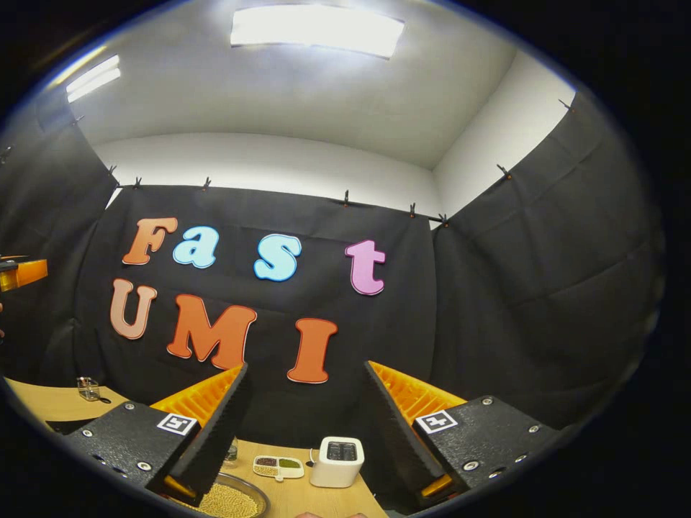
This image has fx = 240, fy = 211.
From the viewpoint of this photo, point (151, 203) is 82 cm away.
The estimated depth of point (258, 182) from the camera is 185 cm.
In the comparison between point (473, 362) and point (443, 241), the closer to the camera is point (473, 362).
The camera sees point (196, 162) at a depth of 177 cm.
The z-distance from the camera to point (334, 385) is 72 cm.
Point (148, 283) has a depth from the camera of 67 cm.
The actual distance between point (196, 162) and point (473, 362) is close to 269 cm.
